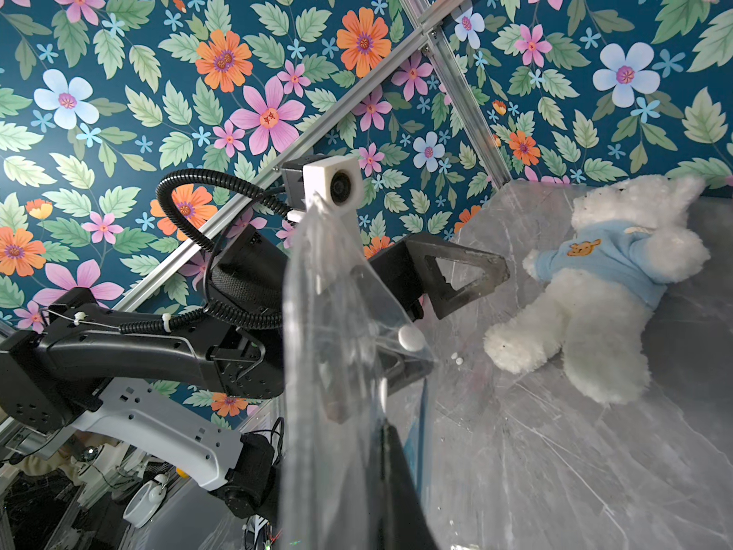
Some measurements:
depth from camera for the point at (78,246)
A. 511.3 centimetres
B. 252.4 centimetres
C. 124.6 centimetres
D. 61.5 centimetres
D
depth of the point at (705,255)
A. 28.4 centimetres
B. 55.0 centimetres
A
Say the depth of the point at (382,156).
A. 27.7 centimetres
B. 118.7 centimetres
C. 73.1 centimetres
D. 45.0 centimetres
C
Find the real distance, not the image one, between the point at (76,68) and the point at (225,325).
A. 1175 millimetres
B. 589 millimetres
B
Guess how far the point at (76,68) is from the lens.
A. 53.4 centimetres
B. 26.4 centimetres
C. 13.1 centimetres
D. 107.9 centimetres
A
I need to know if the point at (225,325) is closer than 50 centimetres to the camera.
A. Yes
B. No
A
